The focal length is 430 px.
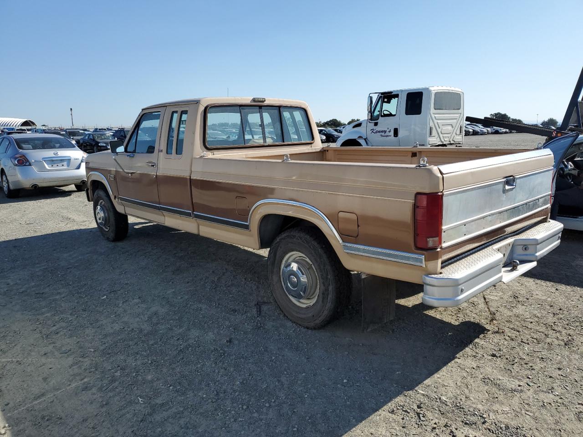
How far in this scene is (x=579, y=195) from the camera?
6090mm

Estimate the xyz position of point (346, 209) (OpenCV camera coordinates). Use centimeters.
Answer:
(42, -7, 331)

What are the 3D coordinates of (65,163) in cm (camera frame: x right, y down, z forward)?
(-577, -140, 1107)

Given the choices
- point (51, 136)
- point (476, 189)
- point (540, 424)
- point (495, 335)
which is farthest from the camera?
point (51, 136)

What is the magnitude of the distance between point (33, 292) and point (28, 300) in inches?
8.2

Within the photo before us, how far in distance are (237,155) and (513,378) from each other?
3.48 m

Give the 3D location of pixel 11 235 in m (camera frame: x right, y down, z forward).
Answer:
(-4.89, 0.30, 7.56)

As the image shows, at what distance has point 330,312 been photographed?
12.0 feet

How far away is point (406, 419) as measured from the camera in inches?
108

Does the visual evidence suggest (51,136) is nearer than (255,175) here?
No

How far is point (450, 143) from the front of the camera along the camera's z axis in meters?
14.1

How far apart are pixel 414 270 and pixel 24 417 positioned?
280cm

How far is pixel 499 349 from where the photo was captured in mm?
3502

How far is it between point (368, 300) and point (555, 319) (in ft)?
5.92

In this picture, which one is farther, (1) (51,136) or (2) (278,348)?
(1) (51,136)

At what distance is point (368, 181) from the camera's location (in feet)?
10.3

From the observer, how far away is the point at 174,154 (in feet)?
16.7

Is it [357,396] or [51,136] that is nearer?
[357,396]

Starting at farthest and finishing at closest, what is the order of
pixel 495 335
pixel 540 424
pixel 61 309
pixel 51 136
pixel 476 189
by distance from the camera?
pixel 51 136 > pixel 61 309 > pixel 495 335 > pixel 476 189 > pixel 540 424

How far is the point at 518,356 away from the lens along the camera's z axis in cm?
340

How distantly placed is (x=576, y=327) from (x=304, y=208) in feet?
8.58

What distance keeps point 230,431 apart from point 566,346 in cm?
275

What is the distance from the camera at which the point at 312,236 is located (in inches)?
146
